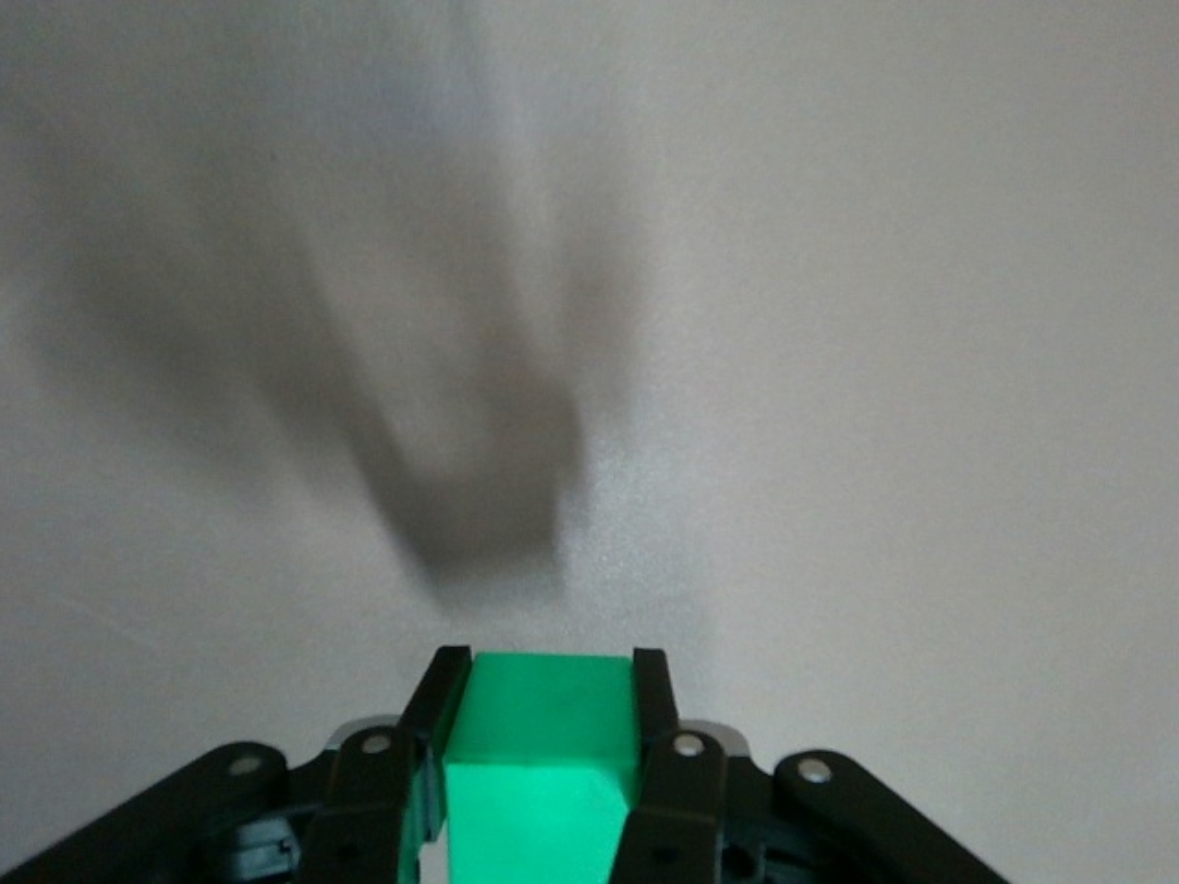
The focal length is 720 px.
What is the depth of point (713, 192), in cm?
16.6
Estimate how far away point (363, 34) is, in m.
0.143
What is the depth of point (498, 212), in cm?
16.1
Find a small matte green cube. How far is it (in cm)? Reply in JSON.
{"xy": [542, 750], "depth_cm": 11.8}
